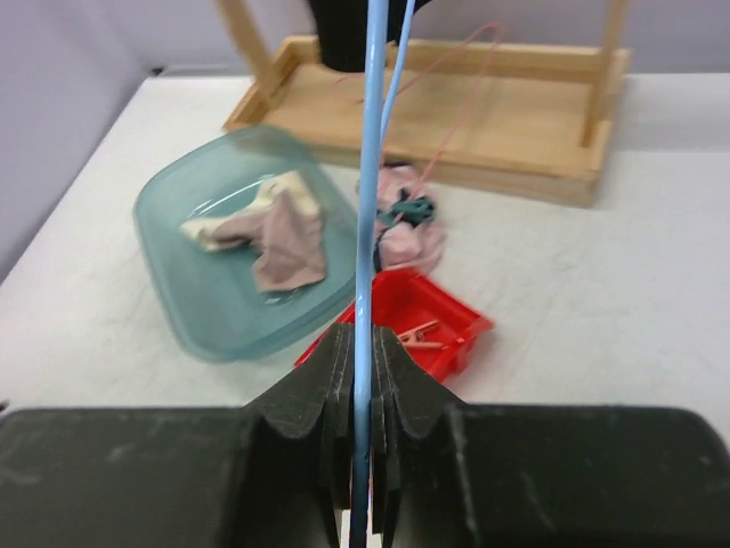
The distance between the lens and the spot at pixel <712, 507> is 3 cm.
The spot at pixel <410, 332> is at a depth of 52 cm.
Measured point to point, the spot at pixel <381, 354> and the spot at pixel <205, 88> are 93 cm apart.
